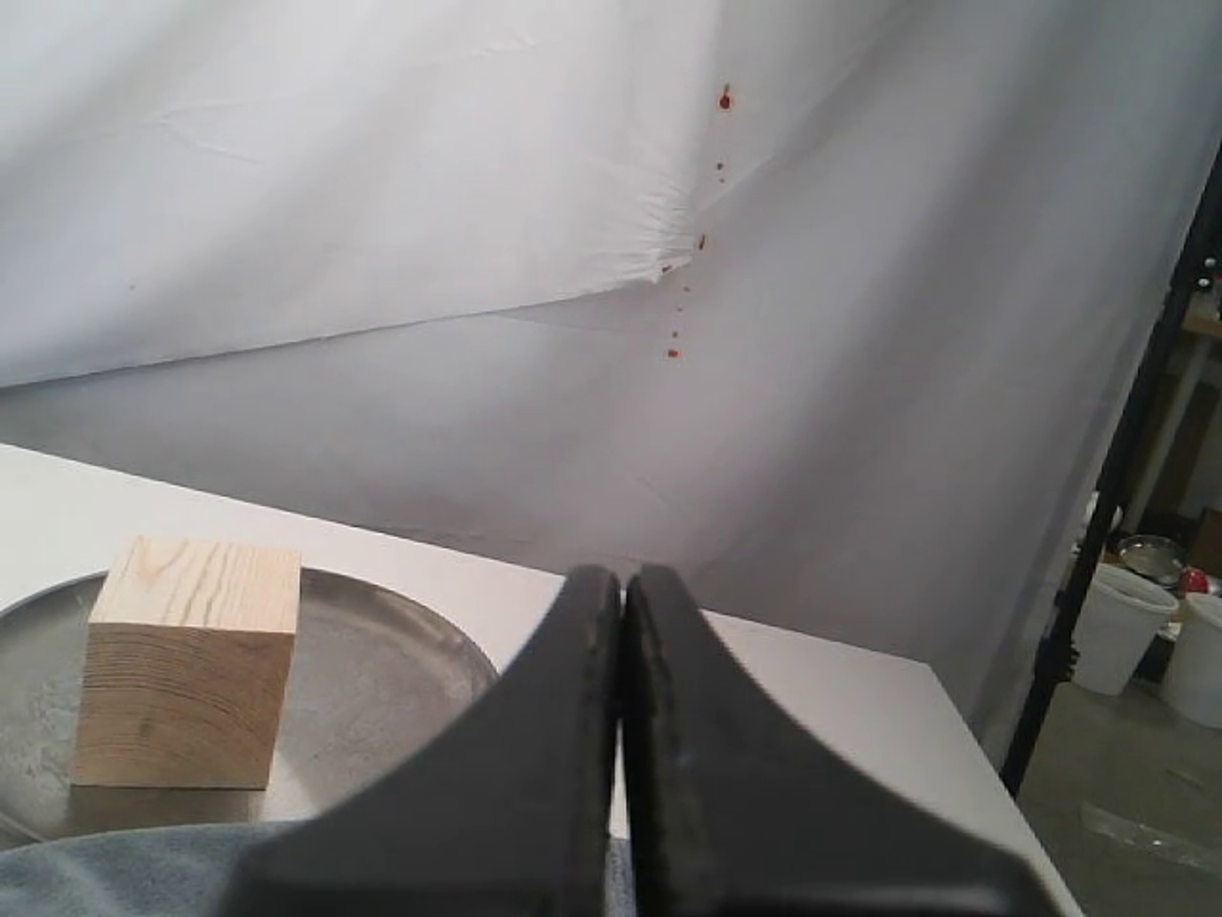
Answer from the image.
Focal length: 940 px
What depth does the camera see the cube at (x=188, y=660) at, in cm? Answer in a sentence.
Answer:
Looking through the camera, the cube at (x=188, y=660) is about 39.4 cm away.
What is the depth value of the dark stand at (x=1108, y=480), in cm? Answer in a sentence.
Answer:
The z-distance from the camera to the dark stand at (x=1108, y=480) is 96.3 cm.
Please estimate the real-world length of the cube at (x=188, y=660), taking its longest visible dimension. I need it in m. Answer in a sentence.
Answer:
Measured end to end, the cube at (x=188, y=660) is approximately 0.111 m.
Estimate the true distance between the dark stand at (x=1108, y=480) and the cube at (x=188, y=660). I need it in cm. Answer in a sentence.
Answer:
A string stretched from the dark stand at (x=1108, y=480) to the cube at (x=188, y=660) would measure 88.8 cm.
